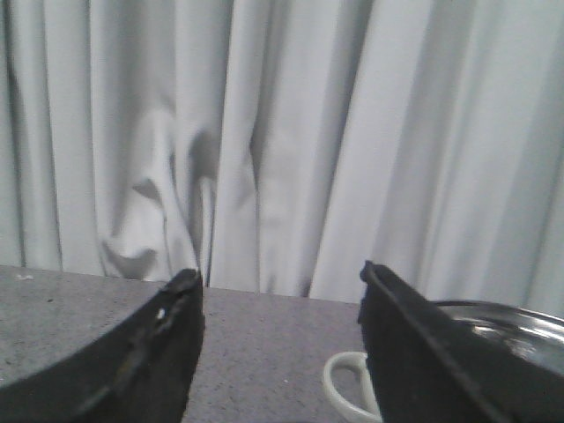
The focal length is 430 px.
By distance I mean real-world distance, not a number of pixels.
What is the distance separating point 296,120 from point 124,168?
278mm

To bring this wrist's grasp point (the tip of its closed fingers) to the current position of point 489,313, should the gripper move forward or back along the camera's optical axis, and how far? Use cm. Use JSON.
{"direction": "forward", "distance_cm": 29.7}

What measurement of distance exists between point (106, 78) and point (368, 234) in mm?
443

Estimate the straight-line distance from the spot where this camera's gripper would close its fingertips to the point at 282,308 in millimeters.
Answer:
566

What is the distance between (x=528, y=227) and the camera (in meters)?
0.645

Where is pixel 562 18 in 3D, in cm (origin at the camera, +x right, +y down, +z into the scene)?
(36.1, -22.5, 56.3)

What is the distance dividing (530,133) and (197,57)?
1.516 feet

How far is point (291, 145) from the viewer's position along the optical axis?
0.641 metres

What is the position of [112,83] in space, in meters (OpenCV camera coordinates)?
(-0.241, -0.157, 0.621)

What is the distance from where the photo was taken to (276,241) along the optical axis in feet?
2.288

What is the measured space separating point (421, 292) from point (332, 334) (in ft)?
0.603

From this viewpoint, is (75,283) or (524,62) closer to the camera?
(524,62)

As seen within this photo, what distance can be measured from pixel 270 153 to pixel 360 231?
0.182 meters

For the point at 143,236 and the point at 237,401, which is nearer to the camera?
the point at 237,401

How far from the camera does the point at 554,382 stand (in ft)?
0.197

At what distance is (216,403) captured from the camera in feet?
1.507

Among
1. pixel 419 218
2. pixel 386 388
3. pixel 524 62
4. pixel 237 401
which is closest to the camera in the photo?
pixel 386 388

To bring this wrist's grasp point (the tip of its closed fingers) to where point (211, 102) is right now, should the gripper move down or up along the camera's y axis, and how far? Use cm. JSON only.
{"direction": "up", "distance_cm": 16.0}

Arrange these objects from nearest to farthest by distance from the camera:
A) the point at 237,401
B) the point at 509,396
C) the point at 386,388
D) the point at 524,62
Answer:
the point at 509,396 < the point at 386,388 < the point at 237,401 < the point at 524,62

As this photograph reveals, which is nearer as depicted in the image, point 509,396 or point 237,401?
point 509,396

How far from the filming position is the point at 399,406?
8.7cm

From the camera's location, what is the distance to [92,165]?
66.2 cm

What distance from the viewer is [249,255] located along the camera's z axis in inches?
27.40

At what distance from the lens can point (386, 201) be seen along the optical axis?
0.656m

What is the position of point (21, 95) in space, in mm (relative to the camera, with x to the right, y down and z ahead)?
(-374, -141, 630)

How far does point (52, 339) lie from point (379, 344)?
0.549 m

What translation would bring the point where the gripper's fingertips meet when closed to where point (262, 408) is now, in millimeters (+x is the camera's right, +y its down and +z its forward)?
(-21, 191, 341)
